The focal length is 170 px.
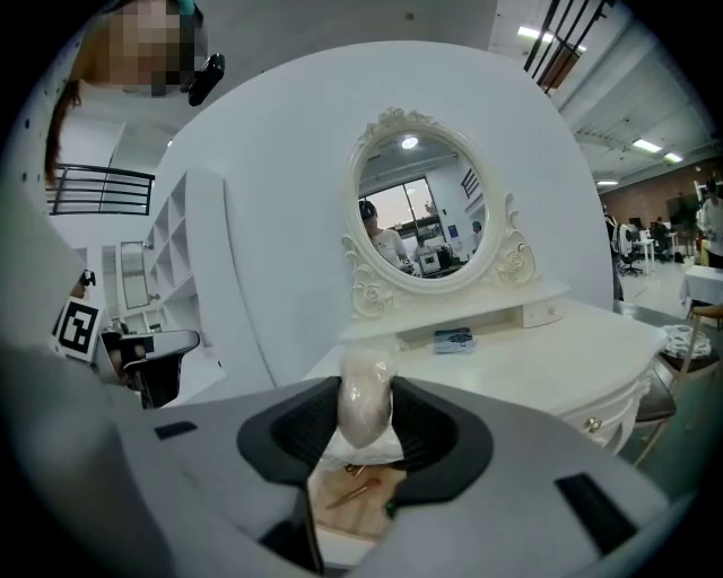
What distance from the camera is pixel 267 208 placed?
72.1 cm

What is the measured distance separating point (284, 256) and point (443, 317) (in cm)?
69.4

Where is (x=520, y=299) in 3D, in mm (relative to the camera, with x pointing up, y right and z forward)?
(-18, 451, 390)

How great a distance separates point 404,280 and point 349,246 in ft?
0.749

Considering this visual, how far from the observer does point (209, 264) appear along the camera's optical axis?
68.6 centimetres

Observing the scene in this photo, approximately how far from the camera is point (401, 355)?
1.632 feet

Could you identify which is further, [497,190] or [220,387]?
[220,387]

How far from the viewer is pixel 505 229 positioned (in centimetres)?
44.7

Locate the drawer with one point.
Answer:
(338,514)

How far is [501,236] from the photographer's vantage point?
0.456m

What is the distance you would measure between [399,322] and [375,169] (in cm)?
55.8

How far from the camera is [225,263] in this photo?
775 millimetres

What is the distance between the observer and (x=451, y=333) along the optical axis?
20.26 inches

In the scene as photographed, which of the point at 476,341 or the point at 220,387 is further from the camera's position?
the point at 220,387

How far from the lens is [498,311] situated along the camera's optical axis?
1.594 ft

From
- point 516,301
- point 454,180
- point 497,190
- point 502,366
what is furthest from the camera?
point 454,180

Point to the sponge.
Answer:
[367,408]

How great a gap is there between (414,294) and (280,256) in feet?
1.987

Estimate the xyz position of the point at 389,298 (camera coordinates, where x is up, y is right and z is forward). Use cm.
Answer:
(-1.8, 9.0, 58.9)
